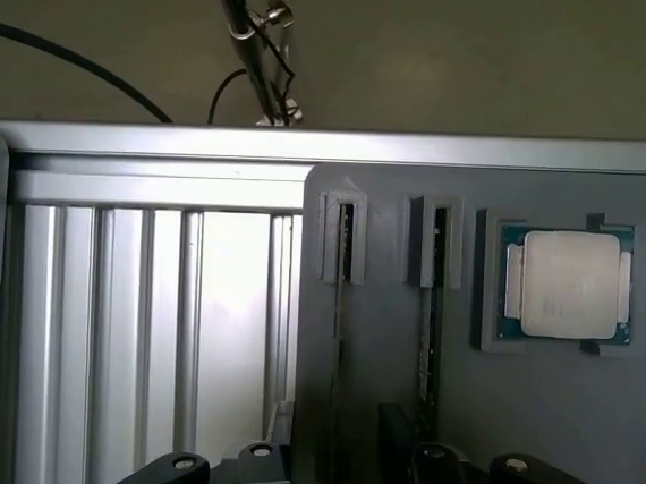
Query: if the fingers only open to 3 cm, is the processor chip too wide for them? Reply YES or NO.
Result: YES
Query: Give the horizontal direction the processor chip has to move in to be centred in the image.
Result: Left
